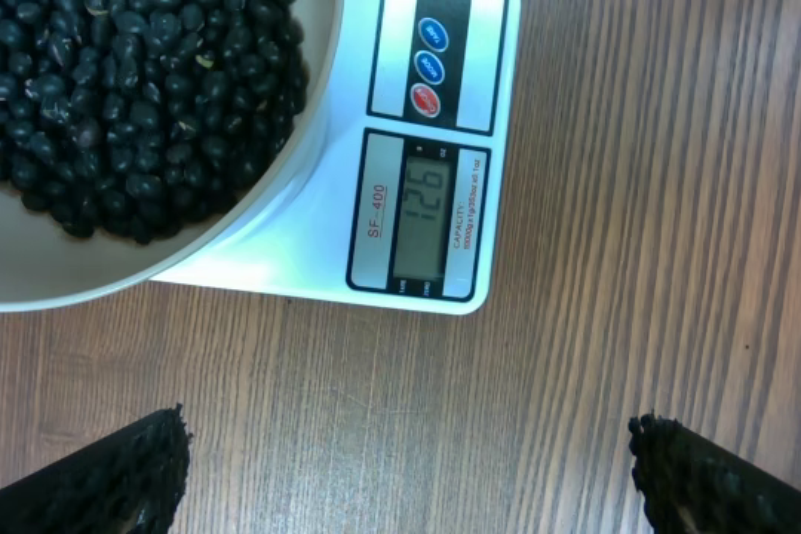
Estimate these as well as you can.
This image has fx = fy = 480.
Input: does the bowl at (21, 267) fall within 8 centimetres of gripper tips
A: Yes
B: No
Output: B
Input: does the display fall within 8 centimetres of gripper tips
A: Yes
B: No
Output: B
Input: does the scale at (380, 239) fall within 20 centimetres of gripper tips
A: No
B: Yes
Output: B
